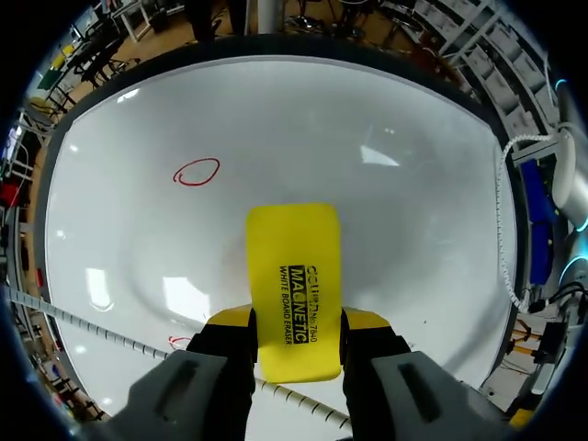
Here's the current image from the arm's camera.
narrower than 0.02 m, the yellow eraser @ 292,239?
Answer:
no
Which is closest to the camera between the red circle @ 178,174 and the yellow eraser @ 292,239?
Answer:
I'd say the yellow eraser.
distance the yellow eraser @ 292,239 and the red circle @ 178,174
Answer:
My estimate is 4.9 in.
